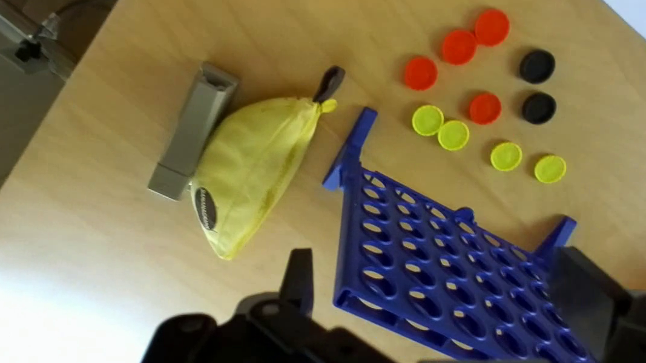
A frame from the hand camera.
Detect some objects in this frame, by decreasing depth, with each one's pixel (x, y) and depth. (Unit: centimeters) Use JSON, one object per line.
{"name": "yellow game disc", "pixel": [550, 169], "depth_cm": 47.7}
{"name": "yellow game disc", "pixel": [505, 156], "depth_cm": 47.3}
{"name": "yellow game disc", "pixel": [453, 135], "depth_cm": 46.5}
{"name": "yellow game disc", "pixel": [427, 120], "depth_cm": 45.9}
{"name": "red game disc", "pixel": [485, 108], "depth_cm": 45.1}
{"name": "black game disc", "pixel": [539, 107], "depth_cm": 44.7}
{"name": "yellow banana pouch", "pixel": [249, 160], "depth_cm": 44.4}
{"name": "red game disc", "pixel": [421, 73], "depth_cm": 43.7}
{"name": "black game disc", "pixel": [537, 66], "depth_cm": 42.9}
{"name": "red game disc", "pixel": [459, 47], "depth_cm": 42.4}
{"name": "red game disc", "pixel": [492, 27], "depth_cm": 41.5}

